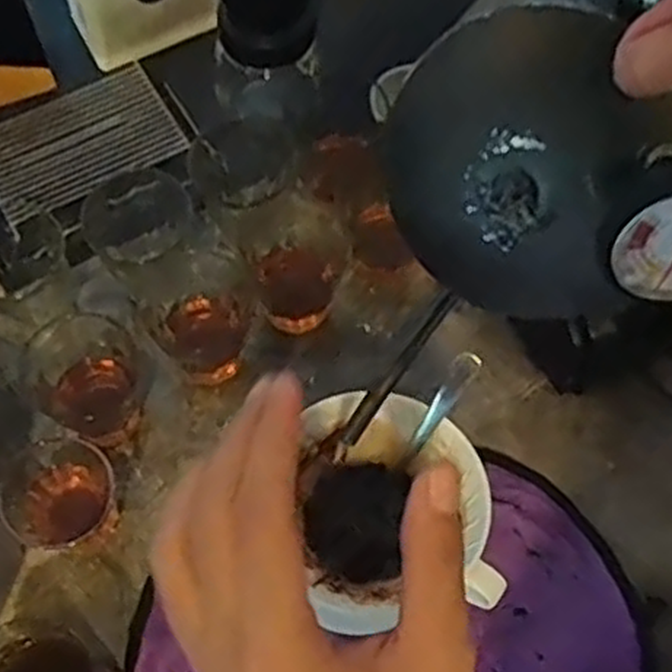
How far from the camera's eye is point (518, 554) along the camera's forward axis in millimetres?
573

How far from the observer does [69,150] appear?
0.68 meters

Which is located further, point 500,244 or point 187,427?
point 187,427

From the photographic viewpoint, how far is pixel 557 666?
21.09 inches

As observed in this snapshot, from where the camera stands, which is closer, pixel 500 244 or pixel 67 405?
pixel 500 244

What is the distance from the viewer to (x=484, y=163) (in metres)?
0.25

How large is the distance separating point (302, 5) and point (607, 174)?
1.574 ft

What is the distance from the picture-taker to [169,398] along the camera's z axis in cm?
63.7

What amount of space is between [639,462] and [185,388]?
0.34 metres

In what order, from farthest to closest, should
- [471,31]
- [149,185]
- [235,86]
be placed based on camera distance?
1. [235,86]
2. [149,185]
3. [471,31]

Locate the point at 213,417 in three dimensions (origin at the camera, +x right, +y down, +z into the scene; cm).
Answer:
(-9.2, 6.3, 62.2)

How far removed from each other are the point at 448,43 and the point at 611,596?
0.44 metres

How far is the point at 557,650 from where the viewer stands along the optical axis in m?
0.54

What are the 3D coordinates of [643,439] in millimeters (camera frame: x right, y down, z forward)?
(225, 79, 621)

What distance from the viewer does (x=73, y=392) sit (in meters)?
0.60

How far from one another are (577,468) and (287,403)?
0.41 metres

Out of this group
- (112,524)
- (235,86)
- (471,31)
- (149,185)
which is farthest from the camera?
(235,86)

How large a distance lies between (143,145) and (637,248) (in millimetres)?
524

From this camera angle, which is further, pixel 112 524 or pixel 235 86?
pixel 235 86

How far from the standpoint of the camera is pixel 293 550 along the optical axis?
0.789ft

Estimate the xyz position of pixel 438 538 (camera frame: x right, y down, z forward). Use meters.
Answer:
(0.032, 0.064, 0.257)

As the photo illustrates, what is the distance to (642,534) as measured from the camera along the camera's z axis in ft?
1.92
